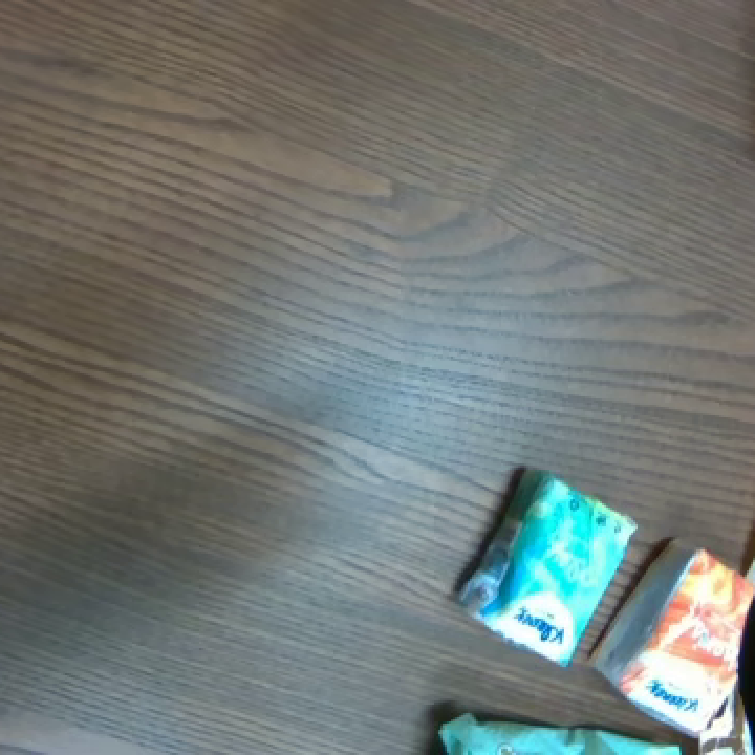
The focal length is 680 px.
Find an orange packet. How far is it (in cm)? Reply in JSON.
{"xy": [665, 653], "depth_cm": 30.7}
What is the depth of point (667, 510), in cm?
34.0
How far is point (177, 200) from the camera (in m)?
0.313
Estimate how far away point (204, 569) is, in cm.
30.9
